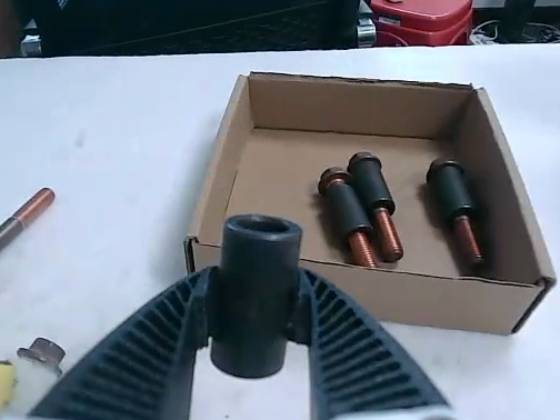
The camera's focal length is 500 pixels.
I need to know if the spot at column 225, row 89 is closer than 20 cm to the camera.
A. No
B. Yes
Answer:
A.
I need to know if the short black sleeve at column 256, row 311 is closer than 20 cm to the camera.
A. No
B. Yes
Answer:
B.
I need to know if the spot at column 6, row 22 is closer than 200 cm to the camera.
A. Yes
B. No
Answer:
A.
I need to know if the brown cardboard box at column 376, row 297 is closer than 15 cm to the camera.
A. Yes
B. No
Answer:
B.
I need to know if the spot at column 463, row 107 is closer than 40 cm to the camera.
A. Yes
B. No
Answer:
A.
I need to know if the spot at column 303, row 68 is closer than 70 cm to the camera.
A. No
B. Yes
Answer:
B.
